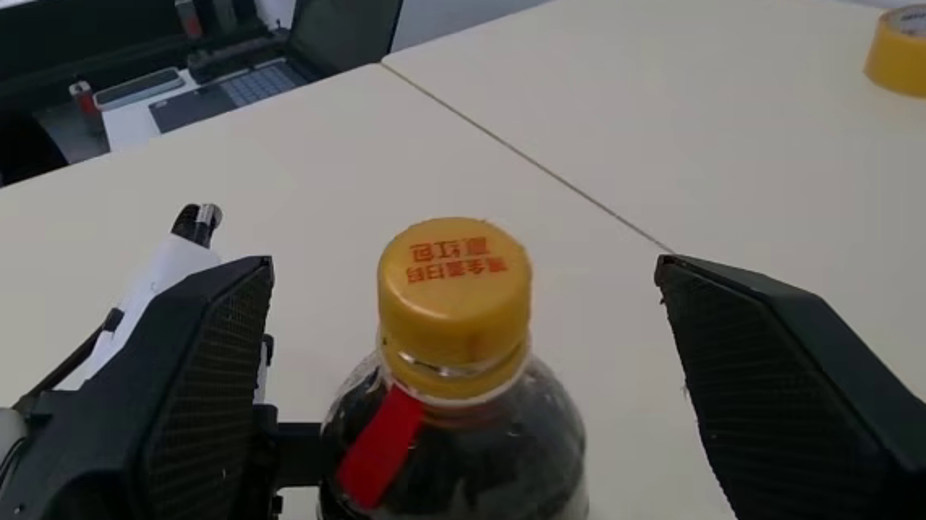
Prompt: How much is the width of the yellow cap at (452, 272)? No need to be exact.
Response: About 24 millimeters across.

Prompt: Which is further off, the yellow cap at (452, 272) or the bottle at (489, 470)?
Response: Probably the bottle.

